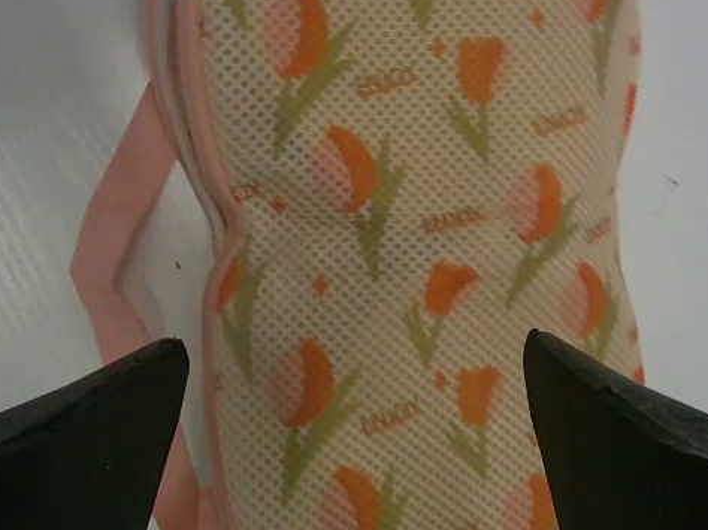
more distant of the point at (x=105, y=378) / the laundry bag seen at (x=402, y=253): The laundry bag seen at (x=402, y=253).
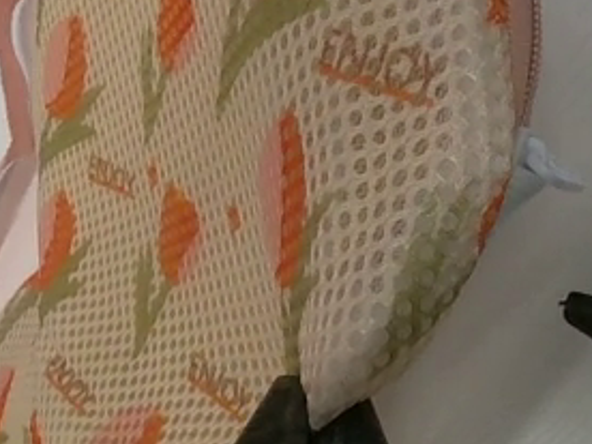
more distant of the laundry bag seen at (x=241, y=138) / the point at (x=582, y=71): The point at (x=582, y=71).
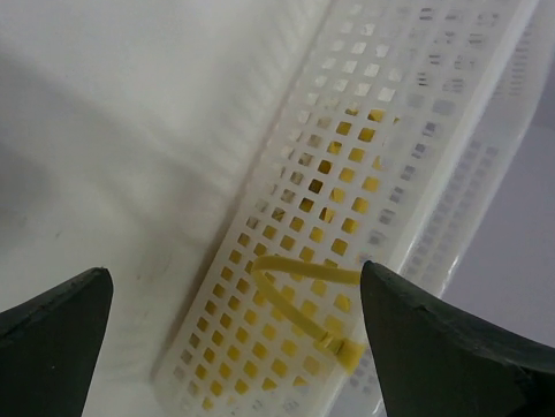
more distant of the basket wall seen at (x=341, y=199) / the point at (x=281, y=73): The point at (x=281, y=73).
